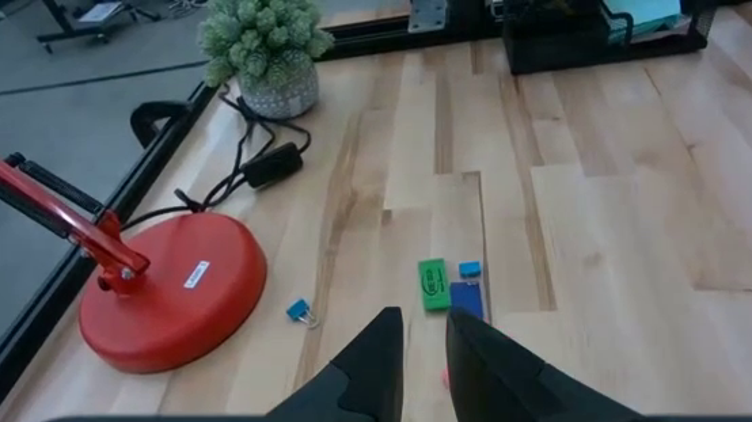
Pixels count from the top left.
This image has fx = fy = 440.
How far away along the pointing direction is the small blue clip near 300,312 from the gripper fingertips?
(A) 311 mm
(B) 193 mm
Answer:
(B)
How far must the arm move sideways so the gripper is aligned with the small blue clip near 300,312?
(A) right 72 mm
(B) left 72 mm
Answer:
(B)
